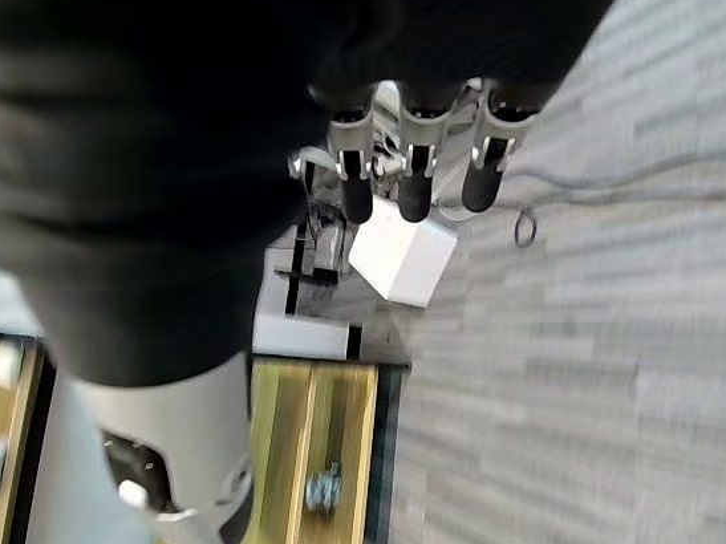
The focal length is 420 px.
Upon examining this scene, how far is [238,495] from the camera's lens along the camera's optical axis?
0.271 feet

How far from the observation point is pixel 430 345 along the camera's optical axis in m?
1.076

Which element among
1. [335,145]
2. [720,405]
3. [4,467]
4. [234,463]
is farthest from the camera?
[4,467]

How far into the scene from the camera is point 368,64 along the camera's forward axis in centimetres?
7.4

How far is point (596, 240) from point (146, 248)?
84.5 centimetres

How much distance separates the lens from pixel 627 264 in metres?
0.719

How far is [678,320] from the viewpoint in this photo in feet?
2.101

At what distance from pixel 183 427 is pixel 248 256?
31 millimetres

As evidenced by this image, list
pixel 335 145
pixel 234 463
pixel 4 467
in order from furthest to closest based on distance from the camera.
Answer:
pixel 4 467 → pixel 335 145 → pixel 234 463

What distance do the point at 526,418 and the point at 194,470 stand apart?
0.852 meters

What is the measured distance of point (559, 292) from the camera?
809 millimetres

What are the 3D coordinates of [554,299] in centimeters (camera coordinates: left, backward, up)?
(-36.2, -81.4, -5.3)

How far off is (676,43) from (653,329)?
471 millimetres

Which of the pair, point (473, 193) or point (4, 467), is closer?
point (473, 193)

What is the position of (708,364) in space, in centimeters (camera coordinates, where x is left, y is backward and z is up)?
(-47.7, -59.7, -12.9)

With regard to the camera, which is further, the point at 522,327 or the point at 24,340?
the point at 522,327

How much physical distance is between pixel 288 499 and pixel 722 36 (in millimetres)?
1185

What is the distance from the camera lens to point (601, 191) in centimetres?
78.4

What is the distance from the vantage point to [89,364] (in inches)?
2.27

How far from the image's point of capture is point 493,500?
0.829m

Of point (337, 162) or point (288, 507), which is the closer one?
point (337, 162)

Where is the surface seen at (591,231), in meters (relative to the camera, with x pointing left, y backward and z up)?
(-0.409, -0.783, 0.071)

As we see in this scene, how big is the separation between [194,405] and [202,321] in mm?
16
